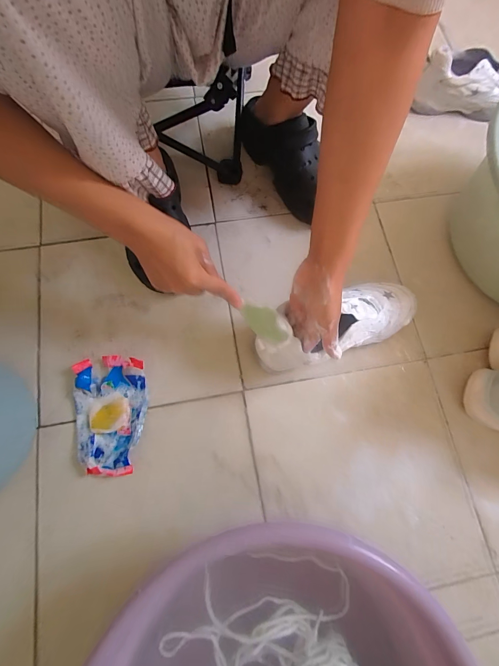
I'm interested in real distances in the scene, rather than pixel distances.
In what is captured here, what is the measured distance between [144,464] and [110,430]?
0.230ft

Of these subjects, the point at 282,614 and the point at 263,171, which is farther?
the point at 263,171

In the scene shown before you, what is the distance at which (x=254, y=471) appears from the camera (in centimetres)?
43.4

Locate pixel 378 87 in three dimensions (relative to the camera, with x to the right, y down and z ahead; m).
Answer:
(0.108, -0.204, 0.252)

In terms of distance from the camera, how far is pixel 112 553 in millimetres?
403

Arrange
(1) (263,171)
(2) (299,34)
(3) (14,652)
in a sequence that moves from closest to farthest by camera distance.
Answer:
1. (2) (299,34)
2. (3) (14,652)
3. (1) (263,171)

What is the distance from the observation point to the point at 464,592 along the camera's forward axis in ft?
1.350

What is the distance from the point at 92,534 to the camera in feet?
1.336

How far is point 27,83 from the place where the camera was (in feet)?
0.717

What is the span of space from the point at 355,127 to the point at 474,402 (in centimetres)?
40.2

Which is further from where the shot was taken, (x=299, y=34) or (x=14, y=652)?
(x=14, y=652)

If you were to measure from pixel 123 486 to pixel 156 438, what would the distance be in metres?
0.078

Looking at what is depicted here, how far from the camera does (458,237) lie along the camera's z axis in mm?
526

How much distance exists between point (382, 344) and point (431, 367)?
8.5 centimetres

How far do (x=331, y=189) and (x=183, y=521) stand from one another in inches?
17.71

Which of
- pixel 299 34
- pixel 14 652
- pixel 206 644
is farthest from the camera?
pixel 14 652

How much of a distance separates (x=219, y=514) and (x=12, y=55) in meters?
0.490

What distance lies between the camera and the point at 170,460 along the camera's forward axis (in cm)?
44.0

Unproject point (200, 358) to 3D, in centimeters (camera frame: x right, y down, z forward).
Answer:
(-7.8, 4.1, 47.9)

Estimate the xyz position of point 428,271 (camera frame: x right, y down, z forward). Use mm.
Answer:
(317, -108, 535)

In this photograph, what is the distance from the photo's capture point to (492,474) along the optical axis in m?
0.447

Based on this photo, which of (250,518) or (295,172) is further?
(295,172)

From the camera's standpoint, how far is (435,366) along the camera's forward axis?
485mm
